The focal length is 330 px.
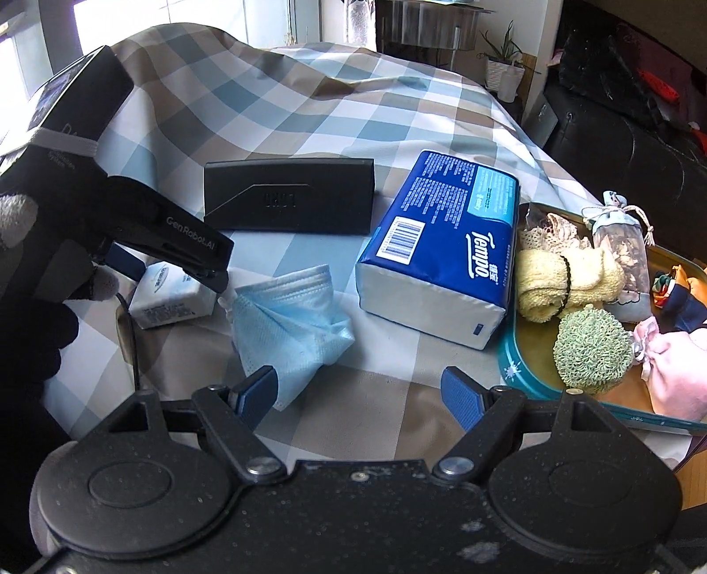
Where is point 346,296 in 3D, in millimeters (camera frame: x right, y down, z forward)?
(-12, 4, 252)

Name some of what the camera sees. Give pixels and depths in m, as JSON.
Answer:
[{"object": "blue face mask", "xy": [292, 322], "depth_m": 0.196}]

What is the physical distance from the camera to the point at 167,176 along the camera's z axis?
31.5 centimetres

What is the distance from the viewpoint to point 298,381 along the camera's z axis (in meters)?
0.184

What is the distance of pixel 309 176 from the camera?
273 millimetres

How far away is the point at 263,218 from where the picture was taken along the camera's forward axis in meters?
0.287

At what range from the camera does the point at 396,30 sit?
0.719 metres

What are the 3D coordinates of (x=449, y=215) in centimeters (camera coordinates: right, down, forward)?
(6.1, -5.3, 22.2)

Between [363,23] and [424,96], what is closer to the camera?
[424,96]

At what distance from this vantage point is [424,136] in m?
0.412

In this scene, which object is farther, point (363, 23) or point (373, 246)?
point (363, 23)

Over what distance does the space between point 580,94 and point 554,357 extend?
3.428 ft

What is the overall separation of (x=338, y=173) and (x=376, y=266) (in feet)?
0.381

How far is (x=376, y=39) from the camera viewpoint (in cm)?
73.6

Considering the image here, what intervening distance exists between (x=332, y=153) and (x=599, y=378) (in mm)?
350

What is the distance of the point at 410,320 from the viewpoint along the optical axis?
22.2 cm

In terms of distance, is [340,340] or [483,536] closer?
[483,536]

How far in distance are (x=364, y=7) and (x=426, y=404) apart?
1023 millimetres
